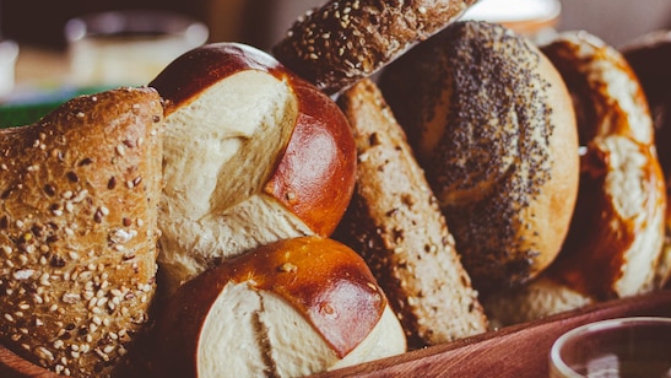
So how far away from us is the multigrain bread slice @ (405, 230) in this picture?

48.7 centimetres

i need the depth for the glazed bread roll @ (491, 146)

50.6 centimetres

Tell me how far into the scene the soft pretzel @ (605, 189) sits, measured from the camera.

51.8 centimetres

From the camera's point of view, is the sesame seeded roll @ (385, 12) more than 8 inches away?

Yes

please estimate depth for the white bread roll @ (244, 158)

46.4 centimetres

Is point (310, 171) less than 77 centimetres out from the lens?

Yes

